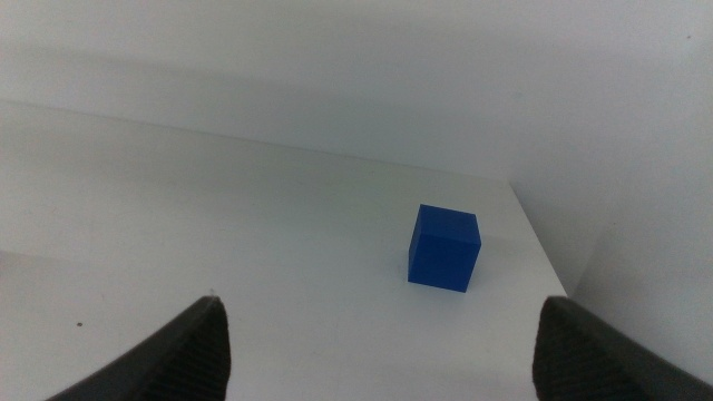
how much do we shift the wrist sideways to center the fingers on the blue cube
(in inches) Format: JSON Positive means right. Answer: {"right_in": 2.4}
How far forward must the end effector still travel before its fingertips draw level with the blue cube? (in inches) Format: JSON Answer: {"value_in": 10.2}
